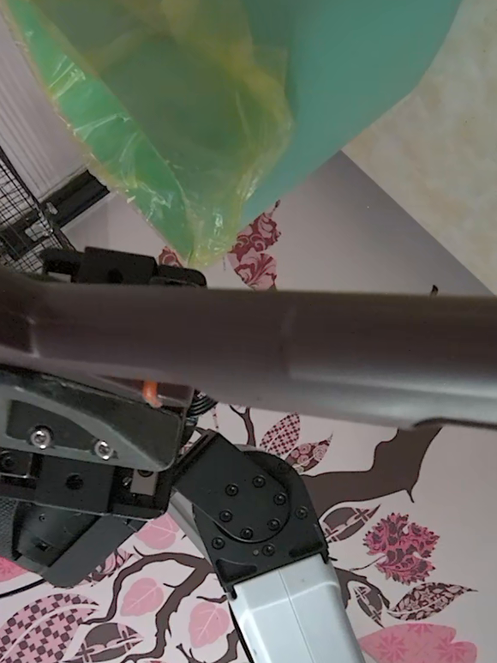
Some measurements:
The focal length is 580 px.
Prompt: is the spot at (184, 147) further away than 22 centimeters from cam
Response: Yes

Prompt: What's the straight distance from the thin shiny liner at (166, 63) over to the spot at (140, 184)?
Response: Around 20.1 centimeters.

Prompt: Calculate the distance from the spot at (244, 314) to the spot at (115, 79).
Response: Straight line: 34.6 centimeters.

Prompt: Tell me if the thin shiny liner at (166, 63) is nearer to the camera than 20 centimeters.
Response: No

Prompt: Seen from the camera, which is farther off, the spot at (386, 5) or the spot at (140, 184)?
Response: The spot at (140, 184) is the farther one.

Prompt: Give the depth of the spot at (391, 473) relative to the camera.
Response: I'd estimate 71.2 centimeters.

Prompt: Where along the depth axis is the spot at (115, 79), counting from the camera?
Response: The camera is 40.1 centimeters from the spot at (115, 79).

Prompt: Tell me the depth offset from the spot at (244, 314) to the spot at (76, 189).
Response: By about 77.8 centimeters.

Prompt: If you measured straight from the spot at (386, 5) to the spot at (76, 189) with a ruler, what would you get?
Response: Roughly 53.5 centimeters in a straight line.

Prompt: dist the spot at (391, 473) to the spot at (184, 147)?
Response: Somewhere around 47.3 centimeters.

